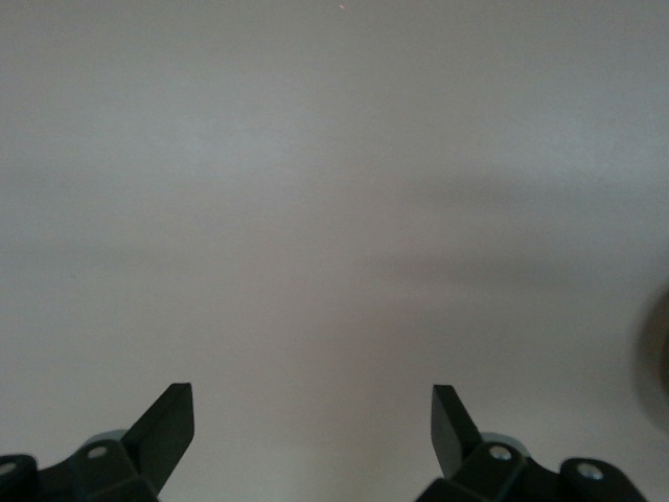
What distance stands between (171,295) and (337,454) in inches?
12.81

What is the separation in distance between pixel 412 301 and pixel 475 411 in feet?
0.60

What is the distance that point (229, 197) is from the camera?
51.4 centimetres

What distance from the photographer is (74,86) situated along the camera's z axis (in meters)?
0.49

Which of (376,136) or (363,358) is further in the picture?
(363,358)

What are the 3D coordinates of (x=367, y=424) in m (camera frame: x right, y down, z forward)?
(0.042, 0.238, 0.571)

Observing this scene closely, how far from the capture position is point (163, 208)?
0.52 metres

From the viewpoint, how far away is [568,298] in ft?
1.71

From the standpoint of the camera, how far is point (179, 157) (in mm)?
507

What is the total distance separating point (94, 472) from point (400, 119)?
463 millimetres

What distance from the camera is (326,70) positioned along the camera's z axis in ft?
1.57

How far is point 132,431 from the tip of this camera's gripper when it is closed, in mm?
69

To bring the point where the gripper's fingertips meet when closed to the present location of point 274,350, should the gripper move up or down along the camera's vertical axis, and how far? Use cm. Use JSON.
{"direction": "down", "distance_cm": 6.8}

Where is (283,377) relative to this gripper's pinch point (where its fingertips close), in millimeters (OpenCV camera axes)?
(-65, 106, 398)

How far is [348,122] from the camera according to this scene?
0.49m

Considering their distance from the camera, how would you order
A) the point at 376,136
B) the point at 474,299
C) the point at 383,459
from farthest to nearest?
the point at 383,459 → the point at 474,299 → the point at 376,136

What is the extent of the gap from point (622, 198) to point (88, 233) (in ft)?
2.24

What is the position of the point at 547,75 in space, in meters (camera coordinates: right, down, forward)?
(0.243, -0.209, 0.467)

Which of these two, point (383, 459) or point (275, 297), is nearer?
point (275, 297)

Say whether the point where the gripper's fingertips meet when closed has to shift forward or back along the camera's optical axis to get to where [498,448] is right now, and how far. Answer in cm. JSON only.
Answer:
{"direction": "back", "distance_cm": 6.0}

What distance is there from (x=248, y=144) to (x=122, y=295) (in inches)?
10.60

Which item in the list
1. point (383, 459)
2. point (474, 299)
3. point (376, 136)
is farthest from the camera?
point (383, 459)

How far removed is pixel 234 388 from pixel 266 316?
0.391 feet

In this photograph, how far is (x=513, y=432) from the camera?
1.848 feet

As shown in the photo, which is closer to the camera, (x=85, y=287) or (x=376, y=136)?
(x=376, y=136)

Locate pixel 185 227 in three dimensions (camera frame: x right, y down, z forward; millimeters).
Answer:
(-198, -36, 525)

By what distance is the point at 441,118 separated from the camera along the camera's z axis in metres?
0.48
